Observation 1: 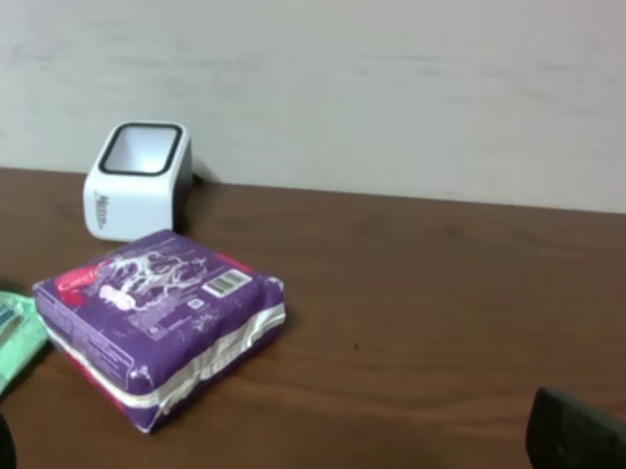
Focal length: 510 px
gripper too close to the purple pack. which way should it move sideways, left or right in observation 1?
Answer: right
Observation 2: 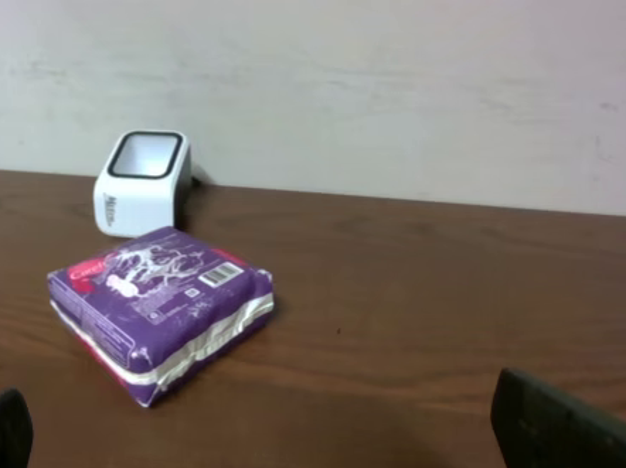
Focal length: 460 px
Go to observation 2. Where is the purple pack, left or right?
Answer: left
